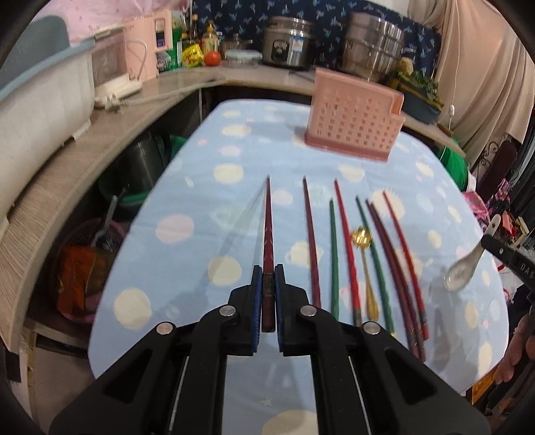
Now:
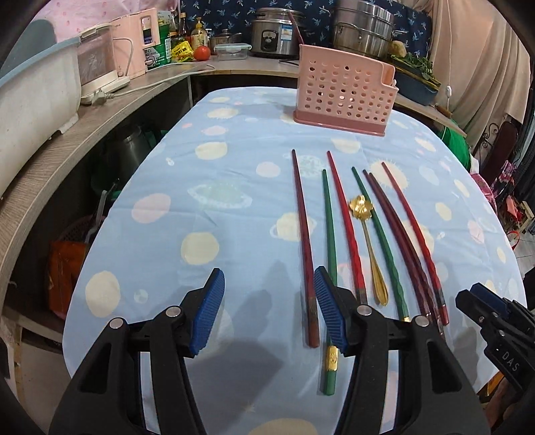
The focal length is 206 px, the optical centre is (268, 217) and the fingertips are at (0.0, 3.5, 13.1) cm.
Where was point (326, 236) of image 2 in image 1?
[331, 263]
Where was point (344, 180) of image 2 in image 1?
[348, 209]
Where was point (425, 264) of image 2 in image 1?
[413, 288]
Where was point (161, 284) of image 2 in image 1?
[190, 302]
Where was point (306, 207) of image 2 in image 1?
[315, 236]
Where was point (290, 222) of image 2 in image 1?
[302, 250]
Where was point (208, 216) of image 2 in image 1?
[230, 240]
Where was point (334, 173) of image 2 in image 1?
[340, 203]
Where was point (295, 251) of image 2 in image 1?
[305, 276]
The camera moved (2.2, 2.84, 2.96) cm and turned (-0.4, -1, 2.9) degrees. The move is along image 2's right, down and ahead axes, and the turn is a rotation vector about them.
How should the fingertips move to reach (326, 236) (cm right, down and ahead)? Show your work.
Match in image 1: (331, 263)
Lens distortion: too large to triangulate
Estimated depth: about 18.9 cm
Right of the camera: about 5.5 cm
Down from the camera: about 1.8 cm
From the fingertips = (right, down, depth) - fingertips = (5.5, 1.8, 18.9) - (0.0, 3.5, 13.1) = (5.5, -1.7, 5.8) cm
If I closed now, would that point be between the fingertips? no
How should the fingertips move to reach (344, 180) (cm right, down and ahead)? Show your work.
Match in image 1: (348, 209)
Lens distortion: too large to triangulate
Estimated depth: about 24.2 cm
Right of the camera: about 9.5 cm
Down from the camera: about -4.6 cm
From the fingertips = (right, down, depth) - fingertips = (9.5, -4.6, 24.2) - (0.0, 3.5, 13.1) = (9.5, -8.1, 11.1) cm
If I closed now, would that point be between the fingertips? no
